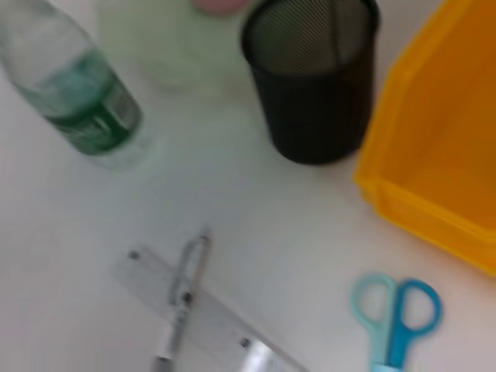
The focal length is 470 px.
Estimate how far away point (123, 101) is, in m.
0.343
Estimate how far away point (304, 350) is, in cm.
28.8
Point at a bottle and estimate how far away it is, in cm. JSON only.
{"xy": [74, 93], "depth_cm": 30.9}
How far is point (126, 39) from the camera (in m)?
0.454
